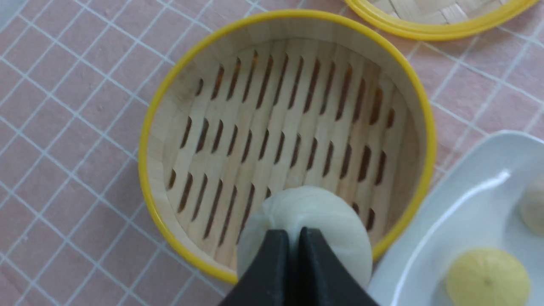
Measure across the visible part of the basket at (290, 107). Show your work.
Physical size ≈ 22.0 cm
Opposite edges: (139, 166), (431, 117)
Apparent size = √((431 - 139)² + (166 - 117)²) = 296 px
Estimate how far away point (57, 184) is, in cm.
36.7
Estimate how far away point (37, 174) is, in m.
0.372
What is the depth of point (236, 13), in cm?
38.8
